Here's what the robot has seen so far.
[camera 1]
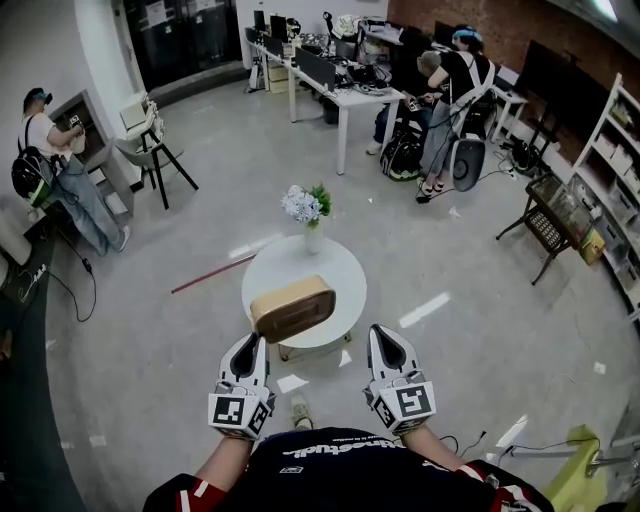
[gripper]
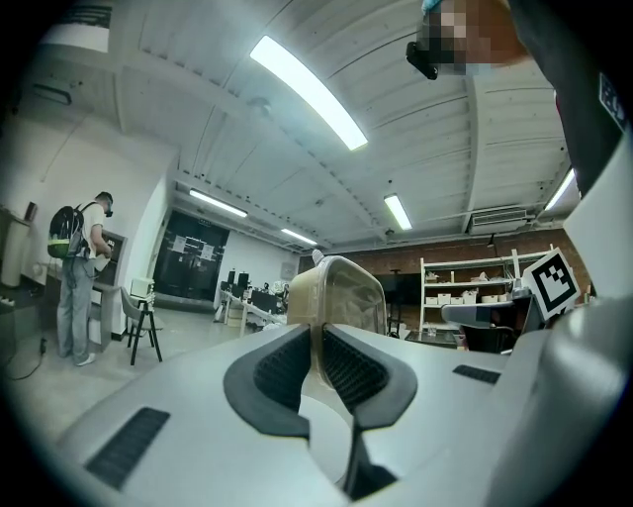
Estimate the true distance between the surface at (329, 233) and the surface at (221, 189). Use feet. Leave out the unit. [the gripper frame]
11
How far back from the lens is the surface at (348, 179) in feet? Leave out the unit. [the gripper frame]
8
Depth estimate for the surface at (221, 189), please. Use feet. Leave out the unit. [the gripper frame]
9
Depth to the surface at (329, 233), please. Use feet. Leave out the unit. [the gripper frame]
16
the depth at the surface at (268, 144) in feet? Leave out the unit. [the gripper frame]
6
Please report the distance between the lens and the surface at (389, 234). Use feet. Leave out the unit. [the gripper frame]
11
